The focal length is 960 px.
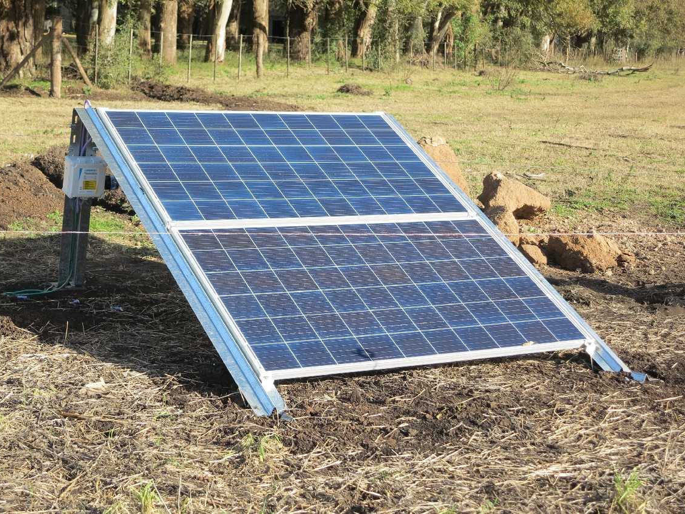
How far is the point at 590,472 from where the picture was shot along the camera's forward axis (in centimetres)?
590

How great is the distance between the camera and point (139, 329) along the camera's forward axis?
799cm

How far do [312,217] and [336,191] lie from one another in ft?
1.90

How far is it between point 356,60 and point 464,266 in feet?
136

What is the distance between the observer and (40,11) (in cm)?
2906

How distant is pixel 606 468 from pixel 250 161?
4.06m

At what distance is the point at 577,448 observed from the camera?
622 cm

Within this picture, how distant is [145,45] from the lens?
3521cm

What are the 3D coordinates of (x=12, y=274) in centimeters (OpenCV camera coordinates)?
(-328, 17, 938)

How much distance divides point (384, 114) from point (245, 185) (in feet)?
8.08

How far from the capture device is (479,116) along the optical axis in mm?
27285

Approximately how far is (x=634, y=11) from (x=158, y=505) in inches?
3226

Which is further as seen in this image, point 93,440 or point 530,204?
point 530,204

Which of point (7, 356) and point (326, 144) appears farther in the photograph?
point (326, 144)

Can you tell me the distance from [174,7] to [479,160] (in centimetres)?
2055

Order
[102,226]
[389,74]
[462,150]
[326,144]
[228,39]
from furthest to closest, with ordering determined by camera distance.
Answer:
[228,39]
[389,74]
[462,150]
[102,226]
[326,144]

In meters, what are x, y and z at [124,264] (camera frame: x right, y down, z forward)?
(-2.32, 0.08, 10.07)

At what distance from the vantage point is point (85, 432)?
19.7 feet

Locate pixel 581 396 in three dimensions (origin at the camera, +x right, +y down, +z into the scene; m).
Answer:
(1.74, 1.02, 7.03)

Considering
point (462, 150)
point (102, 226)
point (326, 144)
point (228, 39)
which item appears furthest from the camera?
point (228, 39)

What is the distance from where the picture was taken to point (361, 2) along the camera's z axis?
146 feet

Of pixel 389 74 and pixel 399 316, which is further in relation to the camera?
pixel 389 74

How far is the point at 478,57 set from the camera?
54472mm
